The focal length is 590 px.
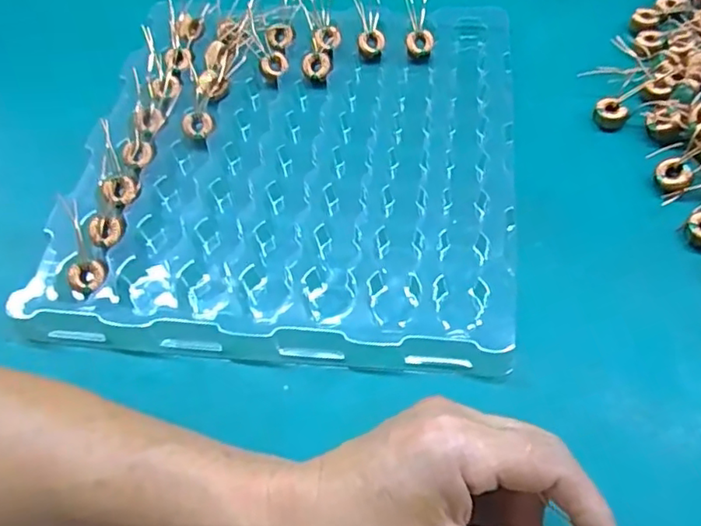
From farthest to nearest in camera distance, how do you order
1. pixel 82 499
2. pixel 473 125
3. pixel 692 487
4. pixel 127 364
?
pixel 473 125, pixel 127 364, pixel 692 487, pixel 82 499

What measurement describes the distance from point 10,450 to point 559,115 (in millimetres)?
371

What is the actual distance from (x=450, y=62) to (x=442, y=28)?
0.033 m

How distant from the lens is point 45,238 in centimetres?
37.8

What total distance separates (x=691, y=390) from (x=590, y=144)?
17.2cm

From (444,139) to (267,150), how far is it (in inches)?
4.75

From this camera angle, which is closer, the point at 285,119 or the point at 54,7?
the point at 285,119

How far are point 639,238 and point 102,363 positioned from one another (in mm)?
330

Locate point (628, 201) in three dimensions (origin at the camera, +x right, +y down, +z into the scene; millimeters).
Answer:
(176, -40, 363)

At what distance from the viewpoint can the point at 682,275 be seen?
0.336m

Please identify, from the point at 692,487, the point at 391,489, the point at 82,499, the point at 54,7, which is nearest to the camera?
the point at 391,489

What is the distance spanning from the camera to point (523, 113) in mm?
405

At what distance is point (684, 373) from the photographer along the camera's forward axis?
0.308 meters

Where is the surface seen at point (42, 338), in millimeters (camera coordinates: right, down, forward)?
(-181, 44, 357)

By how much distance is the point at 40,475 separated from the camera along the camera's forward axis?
0.255 metres

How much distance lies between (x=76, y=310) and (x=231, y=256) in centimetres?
9.2

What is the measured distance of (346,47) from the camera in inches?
17.43

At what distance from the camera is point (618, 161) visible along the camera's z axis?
37.8cm

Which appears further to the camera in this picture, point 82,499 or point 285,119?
point 285,119

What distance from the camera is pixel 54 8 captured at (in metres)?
0.888

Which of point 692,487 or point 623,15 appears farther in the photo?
point 623,15

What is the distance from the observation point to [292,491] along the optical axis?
24.3 cm

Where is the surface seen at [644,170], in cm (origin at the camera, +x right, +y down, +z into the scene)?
(19.1, -6.0, 37.0)
